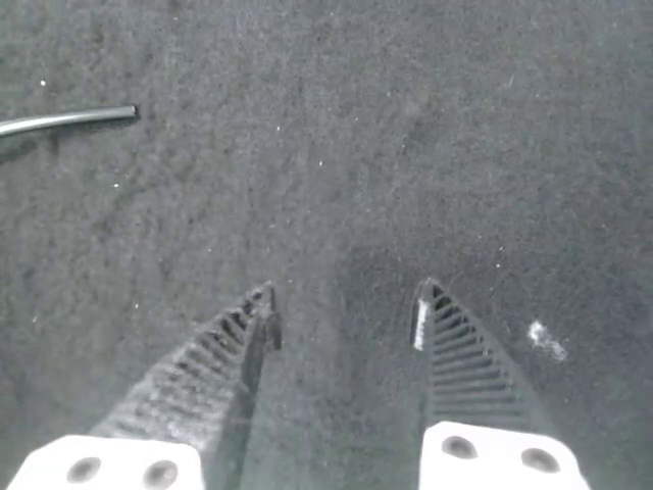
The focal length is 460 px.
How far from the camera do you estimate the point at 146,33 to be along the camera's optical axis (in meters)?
0.16

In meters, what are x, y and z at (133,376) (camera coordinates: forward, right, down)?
(0.156, -0.063, 0.046)

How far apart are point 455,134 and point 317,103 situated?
47 millimetres

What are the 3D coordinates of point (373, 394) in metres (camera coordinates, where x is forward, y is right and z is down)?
(0.149, 0.017, 0.050)

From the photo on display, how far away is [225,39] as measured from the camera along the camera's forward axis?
0.16 m

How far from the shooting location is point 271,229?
0.506 feet

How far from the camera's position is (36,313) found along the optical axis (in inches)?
6.29

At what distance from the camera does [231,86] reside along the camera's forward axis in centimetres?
15.8

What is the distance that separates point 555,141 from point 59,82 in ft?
0.55

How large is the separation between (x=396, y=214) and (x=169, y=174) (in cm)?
7.8

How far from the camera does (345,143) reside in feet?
0.51

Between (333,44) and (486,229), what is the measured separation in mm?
79

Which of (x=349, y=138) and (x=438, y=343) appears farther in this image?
(x=349, y=138)

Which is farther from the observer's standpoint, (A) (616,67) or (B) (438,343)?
(A) (616,67)

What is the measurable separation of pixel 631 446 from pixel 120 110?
0.20 meters

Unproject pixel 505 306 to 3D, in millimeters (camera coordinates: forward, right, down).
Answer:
(147, 59, 22)

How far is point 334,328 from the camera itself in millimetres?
151

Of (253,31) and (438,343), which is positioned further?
(253,31)

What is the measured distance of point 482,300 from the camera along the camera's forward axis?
14.8 cm

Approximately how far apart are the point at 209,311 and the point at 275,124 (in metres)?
0.07

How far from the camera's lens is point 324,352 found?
0.495 ft
